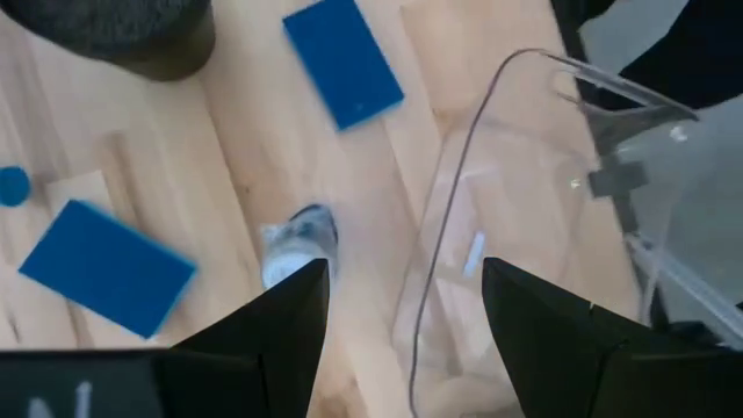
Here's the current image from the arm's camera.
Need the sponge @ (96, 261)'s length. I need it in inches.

4.2 inches

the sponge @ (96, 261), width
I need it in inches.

2.5 inches

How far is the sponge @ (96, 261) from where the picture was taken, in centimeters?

28.1 centimeters

